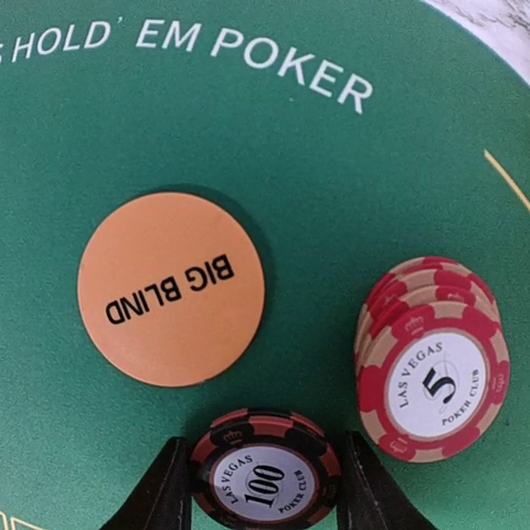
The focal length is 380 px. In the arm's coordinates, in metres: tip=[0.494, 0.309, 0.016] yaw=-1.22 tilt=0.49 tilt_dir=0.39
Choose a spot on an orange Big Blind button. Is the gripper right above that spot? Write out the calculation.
Orange Big Blind button: pixel (171, 289)
Going straight down, the gripper lands at: (263, 455)
Offset right in the picture ~ -0.022 m
Offset up in the picture ~ 0.045 m
Picture right, in the arm's axes = (cos(yaw), sin(yaw)) = (cos(-1.22), sin(-1.22)) = (0.344, -0.939)
Picture up, in the arm's axes = (-sin(yaw), cos(yaw)) = (0.939, 0.344)
Move = offset right * picture right + offset up * picture up = -0.022 * (0.344, -0.939) + 0.045 * (0.939, 0.344) = (0.035, 0.036) m
Target = tip + move = (0.494, 0.309) + (0.035, 0.036) = (0.529, 0.345) m
Distance to move = sqrt(0.035**2 + 0.036**2) = 0.050 m
Lined up (within 0.02 m)? 0.050 >= 0.02, so no
